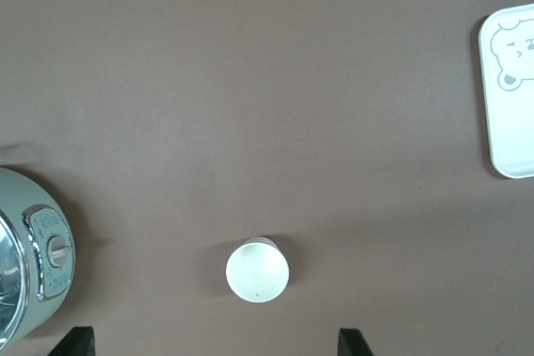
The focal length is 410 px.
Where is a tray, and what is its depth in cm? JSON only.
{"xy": [529, 43], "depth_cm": 53.5}
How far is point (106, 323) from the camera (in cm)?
61.8
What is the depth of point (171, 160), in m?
0.585
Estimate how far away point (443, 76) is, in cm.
55.0
